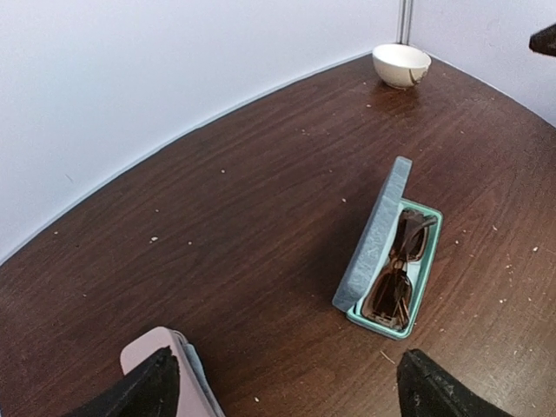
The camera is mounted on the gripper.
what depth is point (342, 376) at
The depth of point (342, 376) is 9.6 inches.
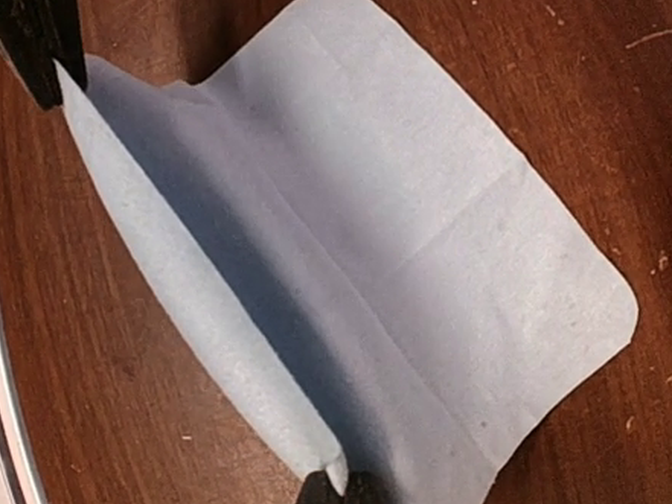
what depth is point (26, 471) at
The depth of point (26, 471) is 6.5 inches.
